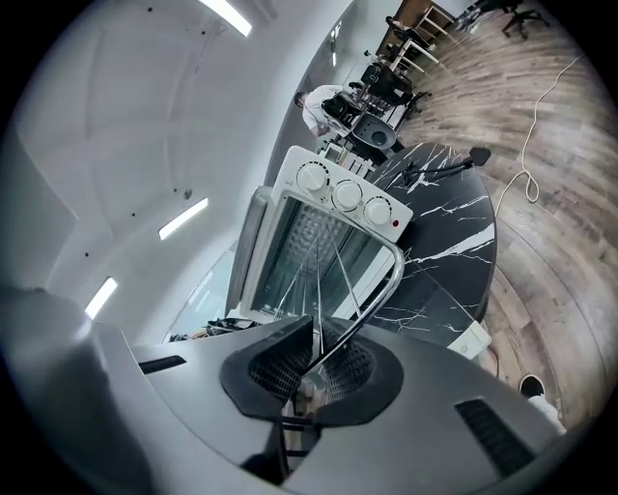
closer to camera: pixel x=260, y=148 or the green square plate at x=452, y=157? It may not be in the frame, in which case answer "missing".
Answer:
missing
Please report the distance between the lens and the oven at x=338, y=198. Measure in centimetres. Just the number. It may not be in the frame, in which case answer "missing".
Answer:
21.6
